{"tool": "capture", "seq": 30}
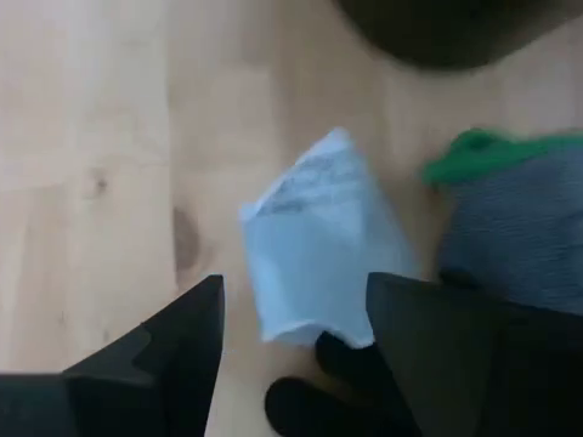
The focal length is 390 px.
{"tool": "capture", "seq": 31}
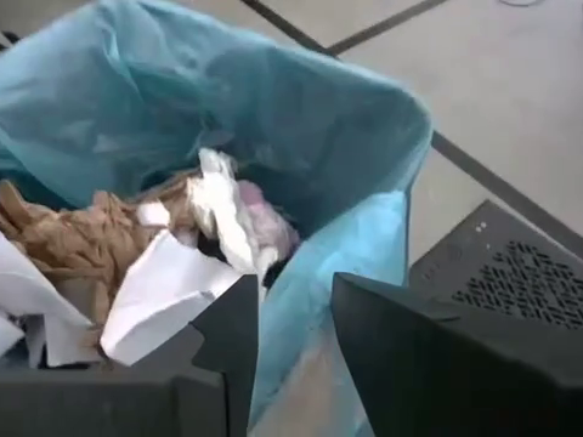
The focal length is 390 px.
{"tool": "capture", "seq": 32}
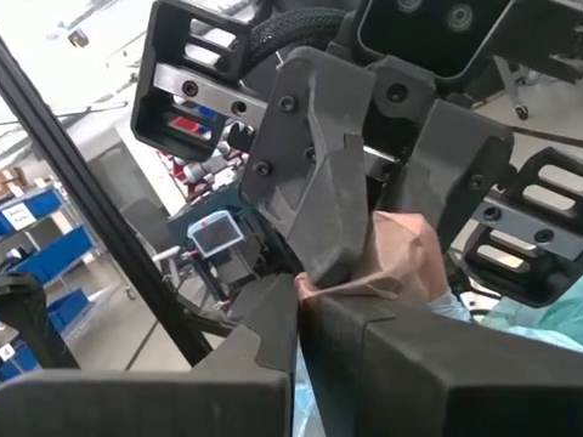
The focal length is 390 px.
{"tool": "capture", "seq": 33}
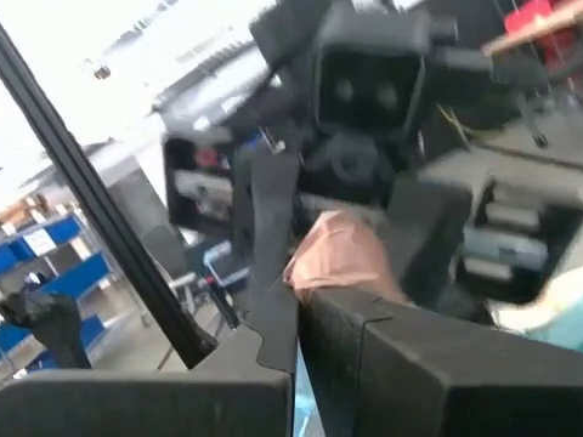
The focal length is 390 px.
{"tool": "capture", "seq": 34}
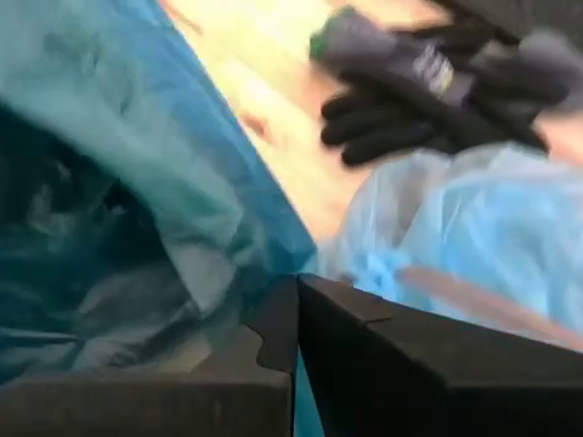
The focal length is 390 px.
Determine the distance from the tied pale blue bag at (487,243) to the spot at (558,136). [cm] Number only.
26.1
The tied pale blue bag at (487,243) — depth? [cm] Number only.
17.8
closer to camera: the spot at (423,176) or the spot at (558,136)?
spot at (423,176)
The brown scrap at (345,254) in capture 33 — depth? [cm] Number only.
10.0
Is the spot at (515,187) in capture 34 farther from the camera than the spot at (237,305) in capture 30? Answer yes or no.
yes
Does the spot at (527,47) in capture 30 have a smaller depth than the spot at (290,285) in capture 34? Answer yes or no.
no
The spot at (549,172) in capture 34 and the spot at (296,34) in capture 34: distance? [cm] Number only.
27.6
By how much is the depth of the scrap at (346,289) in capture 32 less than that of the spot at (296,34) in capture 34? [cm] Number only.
30.5
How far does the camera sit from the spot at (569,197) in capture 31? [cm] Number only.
137.5
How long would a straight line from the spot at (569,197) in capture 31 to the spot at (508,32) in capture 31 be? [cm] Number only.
92.6
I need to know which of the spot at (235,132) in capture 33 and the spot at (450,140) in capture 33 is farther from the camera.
spot at (450,140) in capture 33
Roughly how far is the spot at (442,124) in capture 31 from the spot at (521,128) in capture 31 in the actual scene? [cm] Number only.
28.4
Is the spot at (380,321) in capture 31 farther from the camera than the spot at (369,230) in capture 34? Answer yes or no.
no
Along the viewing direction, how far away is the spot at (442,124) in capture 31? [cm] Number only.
156.5
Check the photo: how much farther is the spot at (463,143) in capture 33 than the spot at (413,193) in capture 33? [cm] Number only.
420.4
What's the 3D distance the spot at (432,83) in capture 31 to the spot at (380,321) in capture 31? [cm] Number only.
181.1
